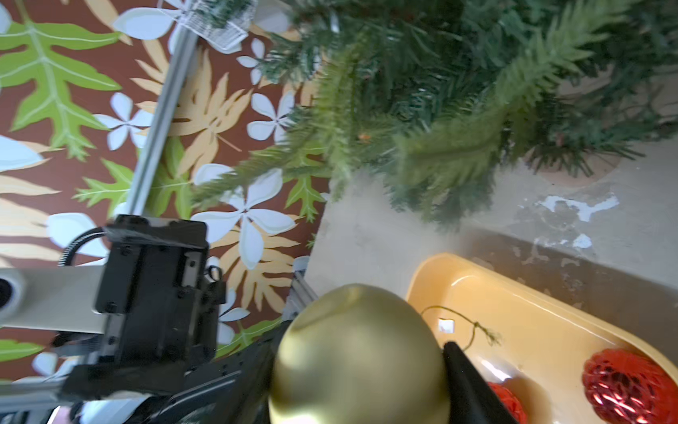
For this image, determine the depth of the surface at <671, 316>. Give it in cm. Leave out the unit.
19.8
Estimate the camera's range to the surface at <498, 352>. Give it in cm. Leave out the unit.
29.7
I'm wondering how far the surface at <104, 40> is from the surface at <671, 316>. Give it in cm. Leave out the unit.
86.2
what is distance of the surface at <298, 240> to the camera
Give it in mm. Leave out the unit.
797
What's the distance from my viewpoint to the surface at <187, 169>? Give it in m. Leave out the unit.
0.631
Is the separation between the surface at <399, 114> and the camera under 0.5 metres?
Yep
